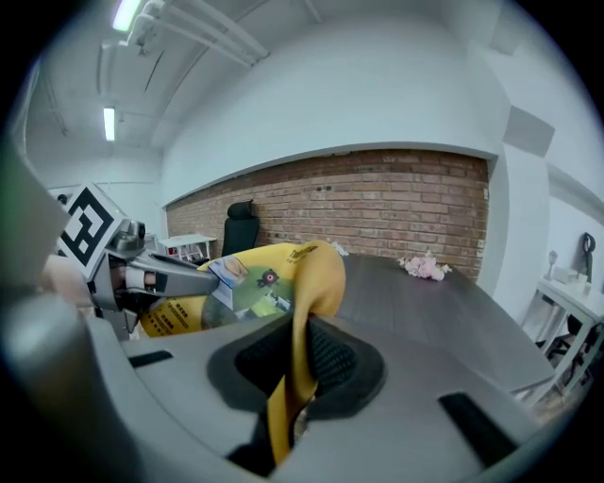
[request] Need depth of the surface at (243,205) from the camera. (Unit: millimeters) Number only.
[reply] 1175
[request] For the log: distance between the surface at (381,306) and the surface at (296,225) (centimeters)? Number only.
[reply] 83.5
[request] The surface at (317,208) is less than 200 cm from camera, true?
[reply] Yes.
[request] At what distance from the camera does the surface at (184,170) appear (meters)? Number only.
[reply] 1.713
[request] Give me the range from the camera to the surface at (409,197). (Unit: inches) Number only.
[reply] 28.3
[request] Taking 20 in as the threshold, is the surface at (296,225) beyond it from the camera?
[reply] Yes.
